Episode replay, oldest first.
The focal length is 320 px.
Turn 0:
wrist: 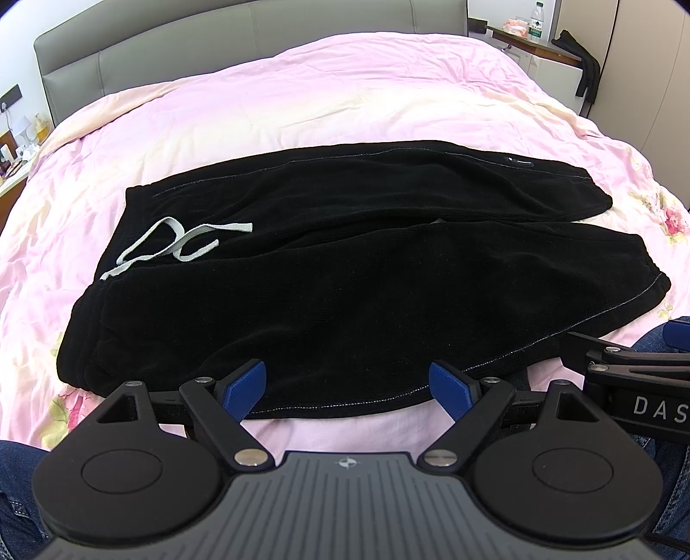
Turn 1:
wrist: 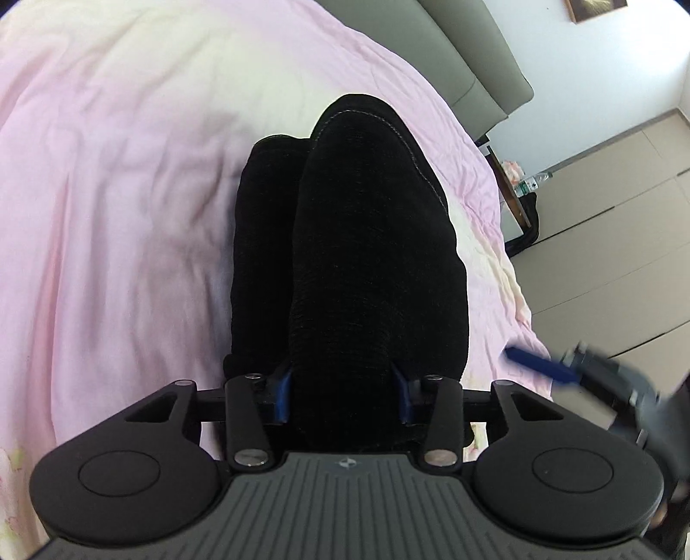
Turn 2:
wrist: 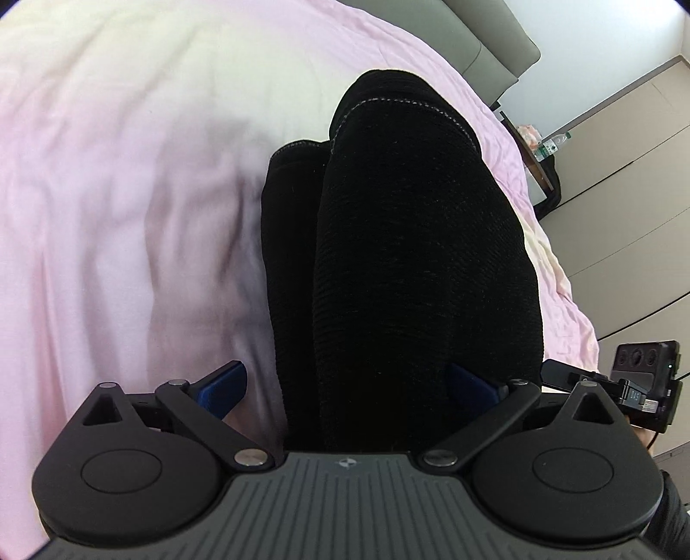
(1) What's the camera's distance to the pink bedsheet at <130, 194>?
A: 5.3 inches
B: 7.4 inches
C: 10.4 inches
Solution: A: 5.3 inches
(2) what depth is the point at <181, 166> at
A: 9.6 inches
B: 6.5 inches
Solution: B: 6.5 inches
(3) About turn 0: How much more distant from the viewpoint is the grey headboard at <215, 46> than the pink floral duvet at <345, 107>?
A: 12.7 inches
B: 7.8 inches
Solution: B: 7.8 inches
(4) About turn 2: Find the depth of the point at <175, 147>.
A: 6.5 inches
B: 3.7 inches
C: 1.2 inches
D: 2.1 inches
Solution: A: 6.5 inches
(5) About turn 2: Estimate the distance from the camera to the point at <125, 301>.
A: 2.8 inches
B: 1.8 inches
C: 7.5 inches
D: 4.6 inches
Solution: D: 4.6 inches
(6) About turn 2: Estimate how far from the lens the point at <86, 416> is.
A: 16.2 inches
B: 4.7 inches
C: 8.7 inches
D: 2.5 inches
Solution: D: 2.5 inches
